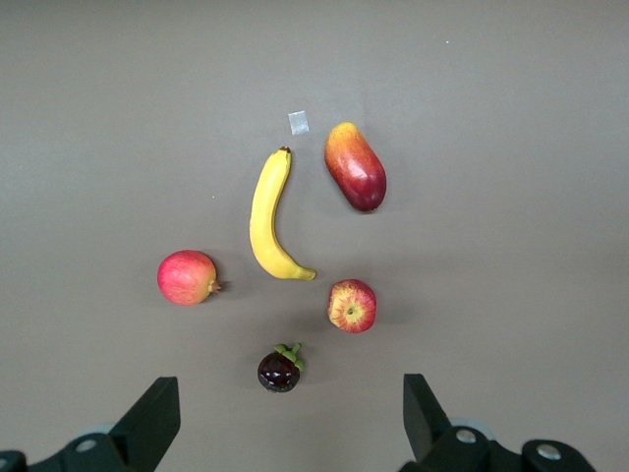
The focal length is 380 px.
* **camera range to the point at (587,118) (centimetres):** 52
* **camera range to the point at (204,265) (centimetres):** 52
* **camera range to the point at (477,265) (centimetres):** 55
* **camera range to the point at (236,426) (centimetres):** 61
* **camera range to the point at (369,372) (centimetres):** 58
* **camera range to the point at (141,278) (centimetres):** 57
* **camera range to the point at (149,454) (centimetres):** 12
